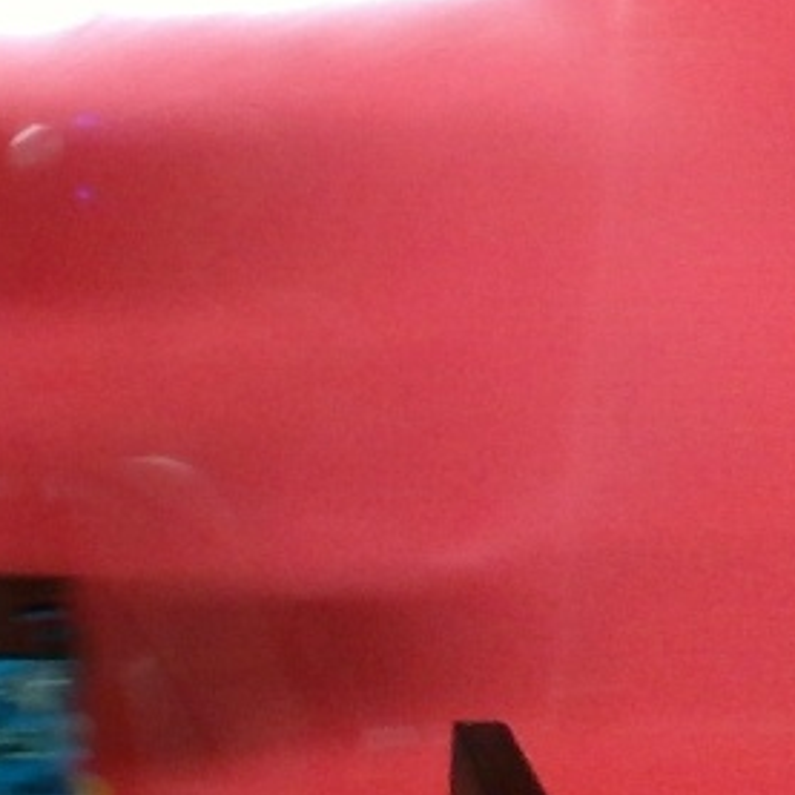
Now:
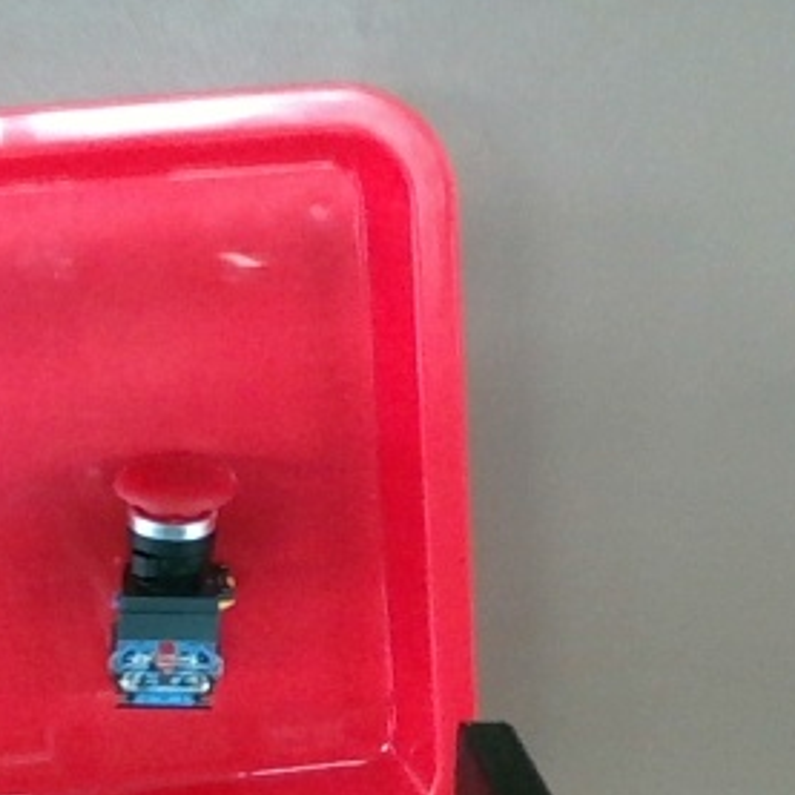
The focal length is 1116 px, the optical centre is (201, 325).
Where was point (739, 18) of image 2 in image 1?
out of view
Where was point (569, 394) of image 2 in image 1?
out of view
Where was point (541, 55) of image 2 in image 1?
out of view
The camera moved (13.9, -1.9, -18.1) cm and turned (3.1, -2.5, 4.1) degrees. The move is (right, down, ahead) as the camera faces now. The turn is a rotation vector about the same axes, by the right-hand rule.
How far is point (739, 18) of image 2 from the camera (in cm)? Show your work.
Match in image 1: out of view, so can't triangulate
Depth by eye: about 36.4 cm
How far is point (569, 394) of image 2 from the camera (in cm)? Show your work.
Match in image 1: out of view, so can't triangulate
Depth by eye: about 38.2 cm
